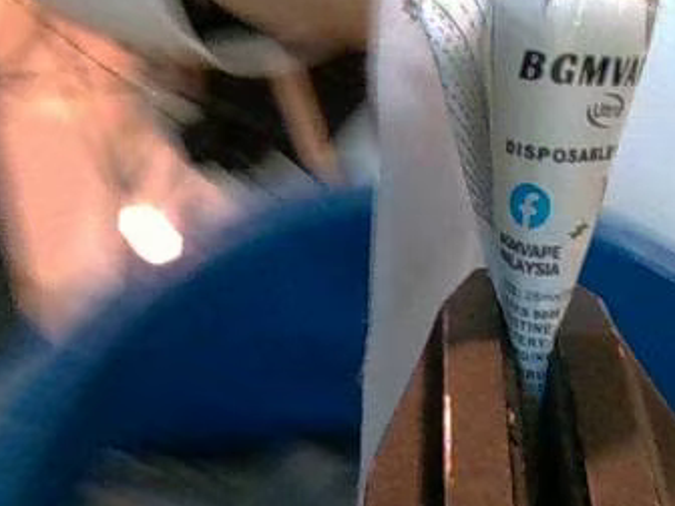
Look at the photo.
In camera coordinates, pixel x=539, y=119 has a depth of 7.0 cm.
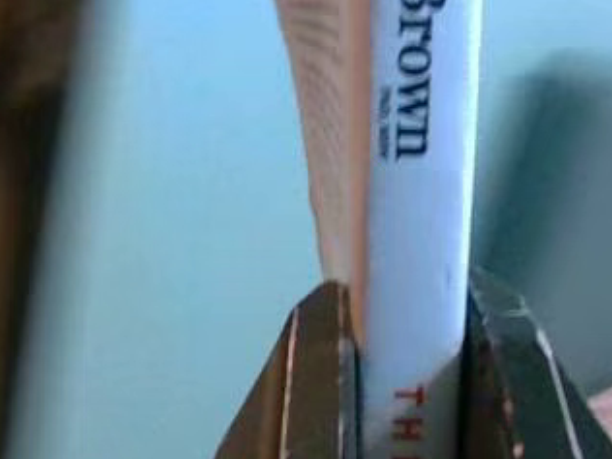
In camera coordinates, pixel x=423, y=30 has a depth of 7.6 cm.
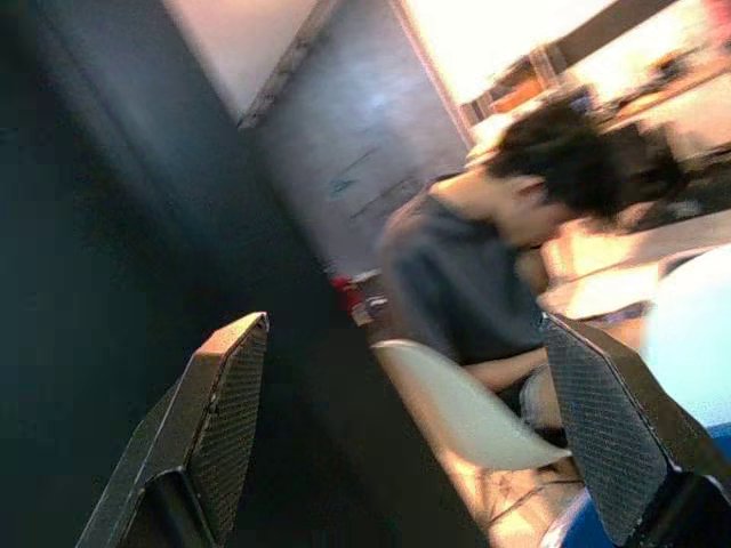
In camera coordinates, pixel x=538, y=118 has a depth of 88.7 cm.
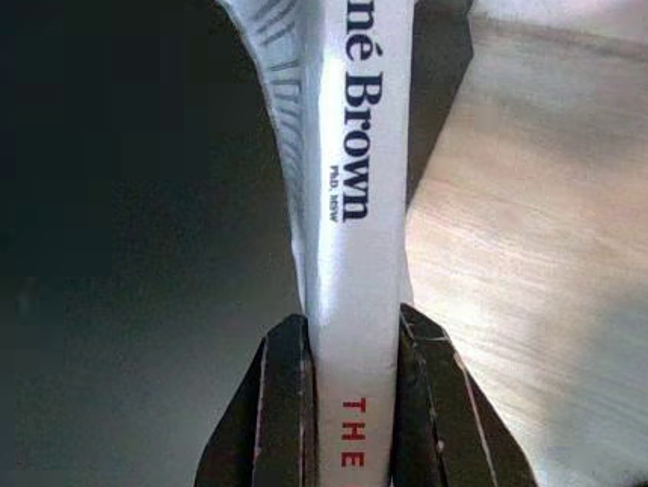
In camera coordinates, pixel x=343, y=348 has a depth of 8.4 cm.
